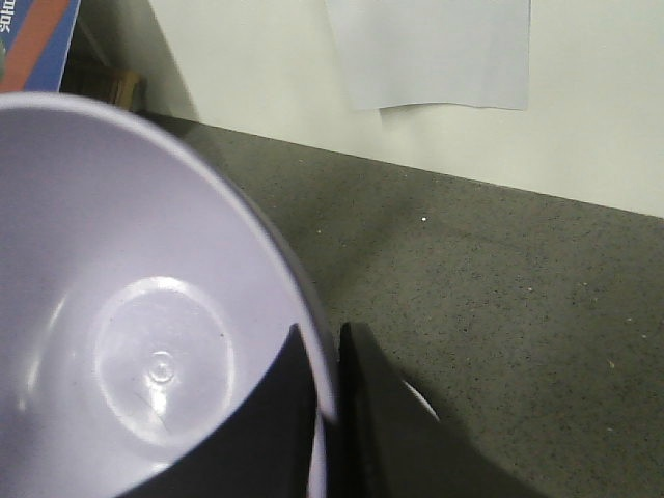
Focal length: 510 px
> Which of the two, point x=98, y=119 or the bowl near x=126, y=312, is further from the camera?
The bowl near x=126, y=312 is more distant.
> More than 35 cm between the camera and point x=230, y=169?
yep
> Between point x=379, y=260 and point x=87, y=269, which is at greater depth?
Looks like point x=379, y=260.
